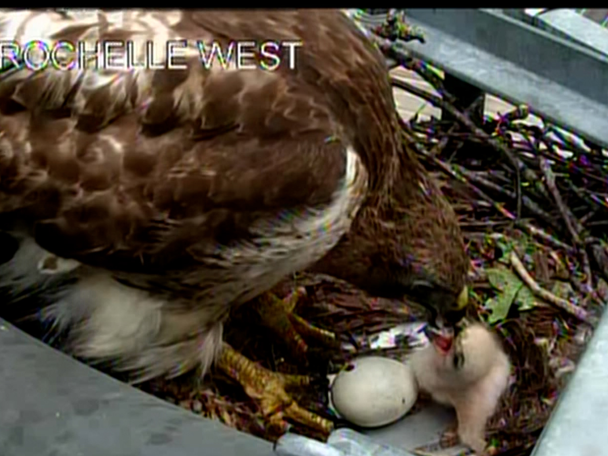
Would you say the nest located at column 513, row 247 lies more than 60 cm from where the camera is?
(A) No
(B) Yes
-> (B)
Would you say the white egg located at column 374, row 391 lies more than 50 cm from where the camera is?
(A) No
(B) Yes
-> (B)
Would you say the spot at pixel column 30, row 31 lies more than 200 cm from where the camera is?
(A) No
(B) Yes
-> (A)
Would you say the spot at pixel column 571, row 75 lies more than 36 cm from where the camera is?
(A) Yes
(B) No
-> (A)
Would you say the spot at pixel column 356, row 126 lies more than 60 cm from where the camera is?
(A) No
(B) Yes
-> (B)
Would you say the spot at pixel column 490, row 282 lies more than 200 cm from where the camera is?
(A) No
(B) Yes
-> (A)
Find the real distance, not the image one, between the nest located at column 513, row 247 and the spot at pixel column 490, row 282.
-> 3.0 cm
